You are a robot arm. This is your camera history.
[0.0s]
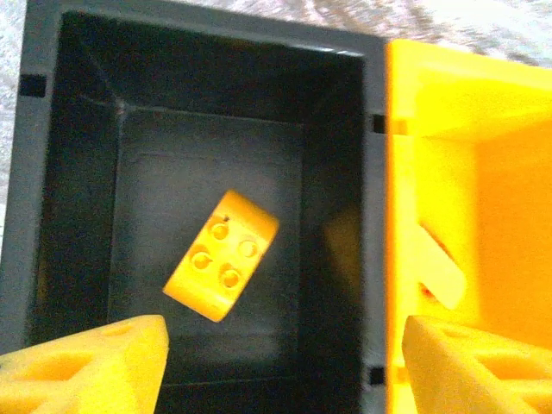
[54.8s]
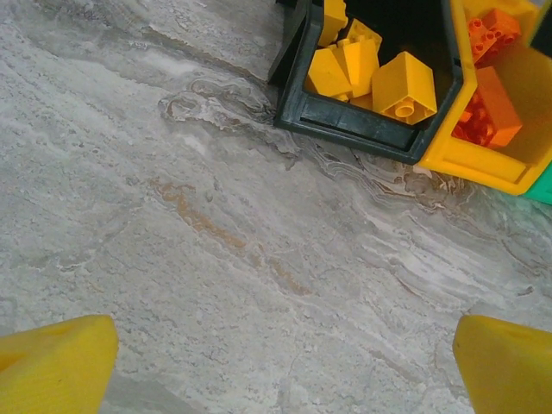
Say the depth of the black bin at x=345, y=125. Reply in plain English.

Depth: 23.6 cm.

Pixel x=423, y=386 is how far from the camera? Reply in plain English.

It's about 23.7 cm away.

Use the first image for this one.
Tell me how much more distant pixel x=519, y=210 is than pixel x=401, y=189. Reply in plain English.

6.9 cm.

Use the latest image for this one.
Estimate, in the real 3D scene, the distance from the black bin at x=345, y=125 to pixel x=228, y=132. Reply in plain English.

Looks like 8.2 cm.

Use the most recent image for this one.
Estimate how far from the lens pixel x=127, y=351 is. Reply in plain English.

Somewhere near 17.7 cm.

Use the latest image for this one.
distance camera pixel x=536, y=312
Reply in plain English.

30.3 cm.

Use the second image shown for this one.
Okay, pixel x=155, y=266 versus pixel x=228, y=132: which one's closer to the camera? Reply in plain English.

The nearer one is pixel x=155, y=266.

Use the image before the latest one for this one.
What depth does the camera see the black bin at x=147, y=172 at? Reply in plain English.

Around 17.8 cm.

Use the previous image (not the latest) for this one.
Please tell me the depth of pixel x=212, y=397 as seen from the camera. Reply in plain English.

The camera is 16.7 cm from pixel x=212, y=397.

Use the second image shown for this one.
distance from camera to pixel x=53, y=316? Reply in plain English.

Approximately 17.0 cm.

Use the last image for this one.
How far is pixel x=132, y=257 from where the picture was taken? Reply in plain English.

Pixel x=132, y=257 sits about 19.3 cm away.

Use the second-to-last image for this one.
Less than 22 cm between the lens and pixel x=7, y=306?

yes

